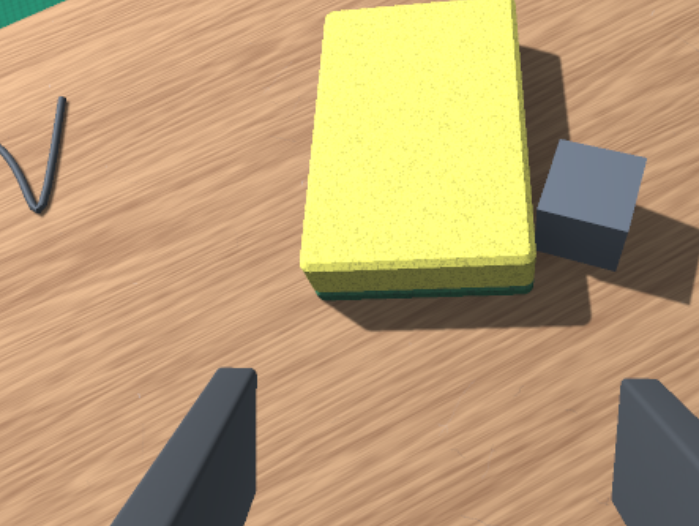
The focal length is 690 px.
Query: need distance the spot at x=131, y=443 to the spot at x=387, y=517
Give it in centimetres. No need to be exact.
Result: 9 cm
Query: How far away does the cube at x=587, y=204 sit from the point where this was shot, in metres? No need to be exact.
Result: 0.20 m
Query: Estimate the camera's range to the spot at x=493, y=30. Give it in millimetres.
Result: 243 mm
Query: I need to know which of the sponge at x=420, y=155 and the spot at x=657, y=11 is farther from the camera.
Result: the spot at x=657, y=11
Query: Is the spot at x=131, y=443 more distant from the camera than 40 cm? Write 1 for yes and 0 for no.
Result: 0
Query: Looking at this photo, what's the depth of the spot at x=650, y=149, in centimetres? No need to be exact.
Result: 24 cm
